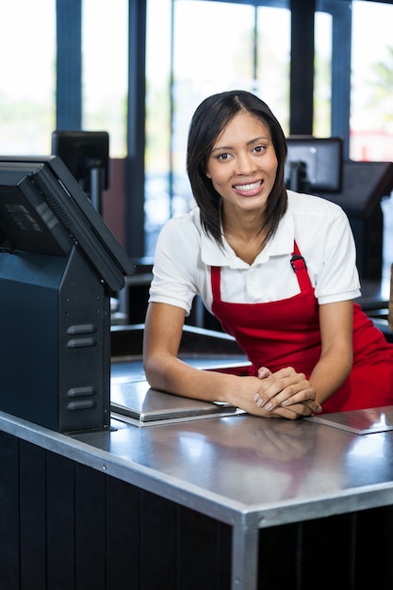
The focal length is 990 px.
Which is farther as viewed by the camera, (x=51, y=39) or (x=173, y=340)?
(x=51, y=39)

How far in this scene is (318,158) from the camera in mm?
5691

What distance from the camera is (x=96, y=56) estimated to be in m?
7.95

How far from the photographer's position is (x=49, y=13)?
7660 mm

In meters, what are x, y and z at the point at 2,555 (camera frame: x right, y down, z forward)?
(-0.37, 0.50, 1.91)

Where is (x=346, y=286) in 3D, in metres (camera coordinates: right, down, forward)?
(0.32, -0.02, 2.12)

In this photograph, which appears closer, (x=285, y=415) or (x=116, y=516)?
(x=116, y=516)

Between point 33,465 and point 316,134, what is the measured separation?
7768mm

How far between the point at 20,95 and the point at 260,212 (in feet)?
19.1

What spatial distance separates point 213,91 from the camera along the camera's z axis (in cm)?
862

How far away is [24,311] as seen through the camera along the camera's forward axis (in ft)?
6.04

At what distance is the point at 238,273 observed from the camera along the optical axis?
7.24 feet

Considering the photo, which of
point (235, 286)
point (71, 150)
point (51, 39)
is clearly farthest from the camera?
point (51, 39)

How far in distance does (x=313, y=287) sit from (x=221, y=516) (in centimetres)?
92

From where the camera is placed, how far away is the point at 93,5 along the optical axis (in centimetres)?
788

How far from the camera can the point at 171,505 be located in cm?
146

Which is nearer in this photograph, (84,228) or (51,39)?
(84,228)

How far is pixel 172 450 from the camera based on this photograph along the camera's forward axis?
64.3 inches

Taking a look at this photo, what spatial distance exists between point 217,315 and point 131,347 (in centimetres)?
85

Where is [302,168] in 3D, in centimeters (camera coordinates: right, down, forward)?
(60, -71, 560)

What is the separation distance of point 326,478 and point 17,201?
28.5 inches

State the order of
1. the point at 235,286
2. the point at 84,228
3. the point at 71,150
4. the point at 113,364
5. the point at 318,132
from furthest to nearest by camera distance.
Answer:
the point at 318,132 > the point at 71,150 > the point at 113,364 > the point at 235,286 > the point at 84,228

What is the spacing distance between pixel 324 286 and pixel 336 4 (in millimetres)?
7399
